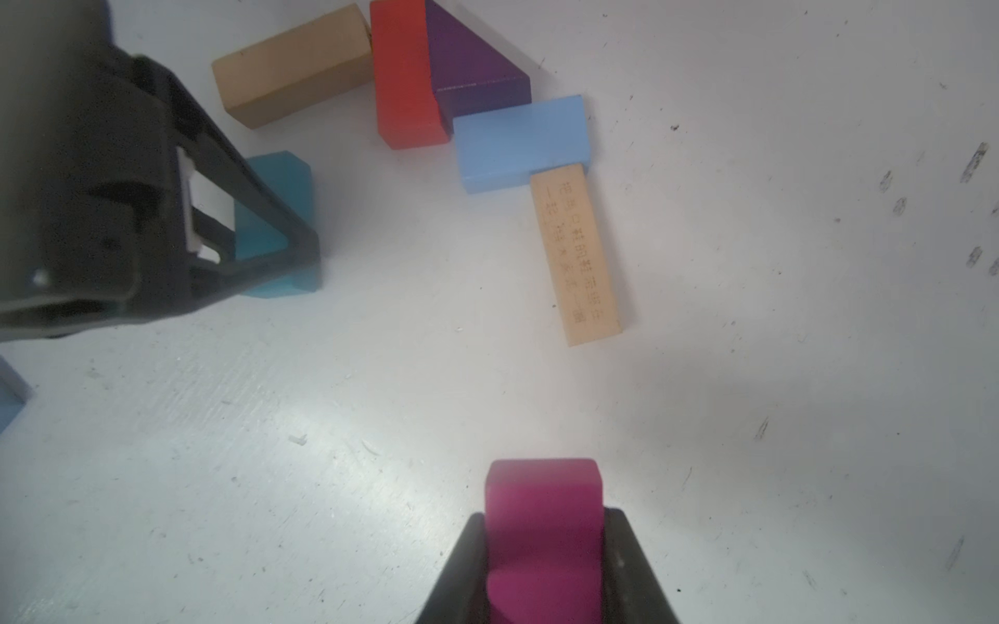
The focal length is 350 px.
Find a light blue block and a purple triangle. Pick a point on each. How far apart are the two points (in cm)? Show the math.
Light blue block: at (515, 141), depth ≈ 15.5 cm
Purple triangle: at (476, 81), depth ≈ 14.2 cm
Difference across the image ≈ 2.3 cm
Depth difference = 15.5 - 14.2 = 1.3 cm
Total distance = √(difference across the image² + depth difference²) = √(2.3² + 1.3²) = 2.6 cm
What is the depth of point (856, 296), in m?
0.156
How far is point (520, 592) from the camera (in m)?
0.078
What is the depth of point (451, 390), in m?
0.162
